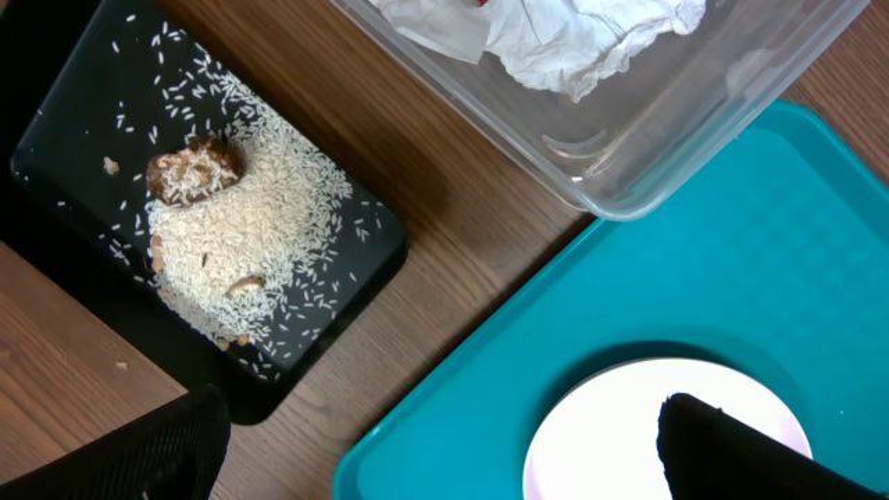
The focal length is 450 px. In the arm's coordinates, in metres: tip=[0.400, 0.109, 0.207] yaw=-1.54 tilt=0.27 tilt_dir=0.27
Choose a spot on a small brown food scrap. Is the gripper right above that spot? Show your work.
Small brown food scrap: at (247, 284)
Spot straight below the gripper: (465, 240)
Offset right in the picture ≈ -0.154 m
Offset up in the picture ≈ -0.033 m
Picture right, in the arm's axes = (cos(yaw), sin(yaw)) = (cos(-1.54), sin(-1.54)) = (0.031, -1.000)
Picture up, in the arm's axes = (-sin(yaw), cos(yaw)) = (1.000, 0.031)
Move = offset right × picture right + offset up × picture up = -0.154 × (0.031, -1.000) + (-0.033) × (1.000, 0.031) = (-0.038, 0.153) m
Target = tip + move = (0.400, 0.109) + (-0.038, 0.153) = (0.362, 0.262) m
Length of the move = √((-0.038)² + 0.153²) = 0.158 m
Lined up (within 0.02 m)? 0.158 ≥ 0.02, so no
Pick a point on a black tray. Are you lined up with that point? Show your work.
Black tray: at (72, 136)
Spot straight below the gripper: (465, 240)
Offset right in the picture ≈ -0.276 m
Offset up in the picture ≈ 0.069 m
Picture right, in the arm's axes = (cos(yaw), sin(yaw)) = (cos(-1.54), sin(-1.54)) = (0.031, -1.000)
Picture up, in the arm's axes = (-sin(yaw), cos(yaw)) = (1.000, 0.031)
Move = offset right × picture right + offset up × picture up = -0.276 × (0.031, -1.000) + 0.069 × (1.000, 0.031) = (0.060, 0.278) m
Target = tip + move = (0.400, 0.109) + (0.060, 0.278) = (0.460, 0.387) m
Length of the move = √(0.060² + 0.278²) = 0.284 m
Lined up (within 0.02 m)? 0.284 ≥ 0.02, so no
